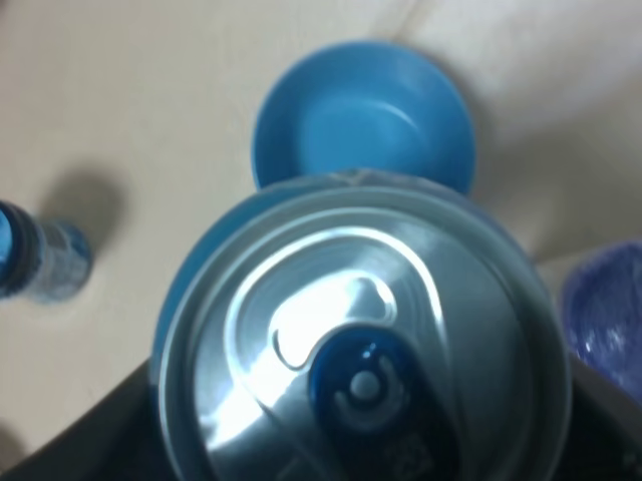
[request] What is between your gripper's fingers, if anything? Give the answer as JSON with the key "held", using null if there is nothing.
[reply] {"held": "metal can with a blue pull tab"}
[request] Estimate, in the real 3D scene, the distance from the bowl at column 363, row 112 to the surface at column 183, row 165. Give it in mm.
[reply] About 112 mm
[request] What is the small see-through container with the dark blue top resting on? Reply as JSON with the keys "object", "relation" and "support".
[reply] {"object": "small see-through container", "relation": "on", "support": "pale surface"}
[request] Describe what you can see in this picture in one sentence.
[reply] A silver can top with a blue tab fills the foreground, with a round blue container behind it, a small see-through container on the left and a purple-blue container at the right edge, all above a pale surface.
[request] Tell me if the bowl at column 363, row 112 is nearer to the camera than 530 mm. Reply YES or NO.
[reply] YES
[request] Judge whether the surface at column 384, row 434 lies more than 40 mm away from the camera. Reply YES or NO.
[reply] YES
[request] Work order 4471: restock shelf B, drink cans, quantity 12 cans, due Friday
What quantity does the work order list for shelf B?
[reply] 12 cans
